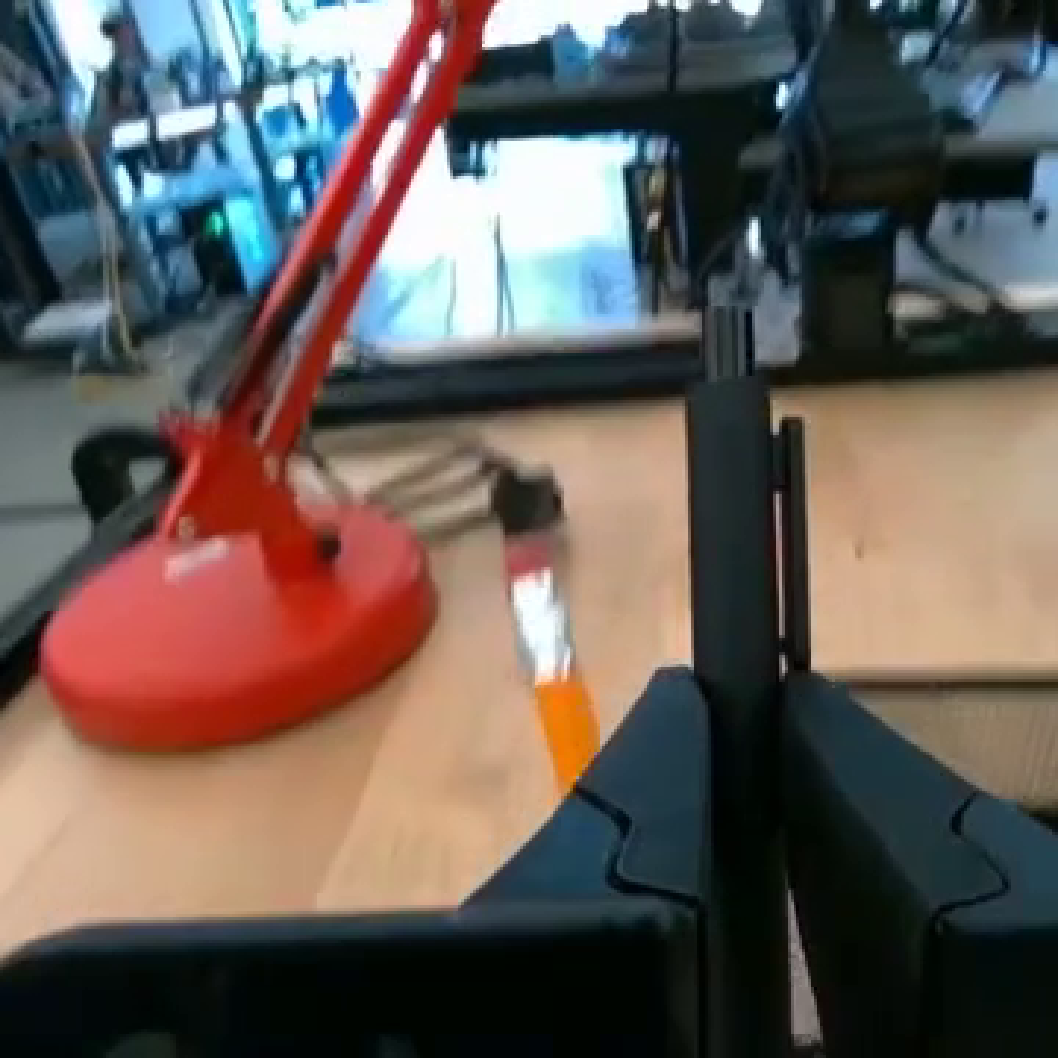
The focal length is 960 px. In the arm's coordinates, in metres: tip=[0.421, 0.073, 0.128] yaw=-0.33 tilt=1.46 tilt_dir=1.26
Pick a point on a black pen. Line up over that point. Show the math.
Black pen: at (727, 501)
Spot straight below the gripper: (742, 704)
Offset right in the picture ≈ 0.000 m
Offset up in the picture ≈ 0.001 m
Picture right, in the arm's axes = (cos(yaw), sin(yaw)) = (cos(-0.33), sin(-0.33)) = (0.946, -0.324)
Picture up, in the arm's axes = (-sin(yaw), cos(yaw)) = (0.324, 0.946)
Move = offset right × picture right + offset up × picture up = 0.000 × (0.946, -0.324) + 0.001 × (0.324, 0.946) = (0.000, 0.001) m
Goal = tip + move = (0.421, 0.073) + (0.000, 0.001) = (0.421, 0.074) m
Distance to move = √(0.000² + 0.001²) = 0.001 m
Lined up before moving (within 0.02 m)? 0.001 < 0.02, so yes
